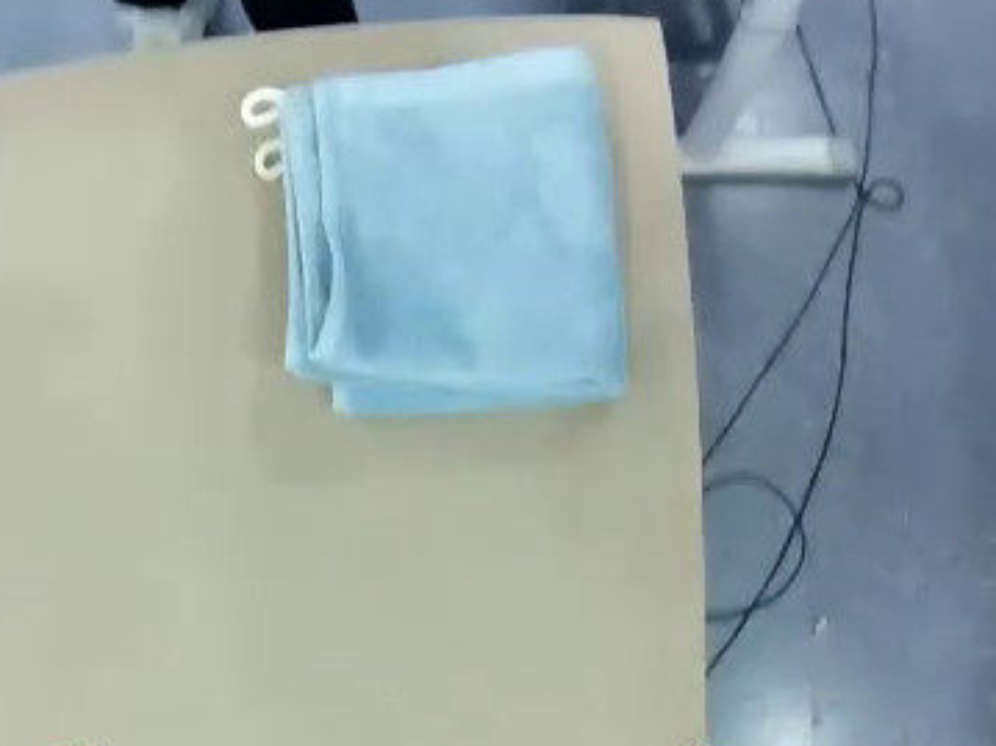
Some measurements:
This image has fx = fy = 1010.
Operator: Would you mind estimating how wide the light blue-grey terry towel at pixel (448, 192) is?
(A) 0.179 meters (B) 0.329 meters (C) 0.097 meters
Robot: (A) 0.179 meters
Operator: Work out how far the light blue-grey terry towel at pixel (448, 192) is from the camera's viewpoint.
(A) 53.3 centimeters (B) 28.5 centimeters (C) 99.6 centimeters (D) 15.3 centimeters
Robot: (A) 53.3 centimeters
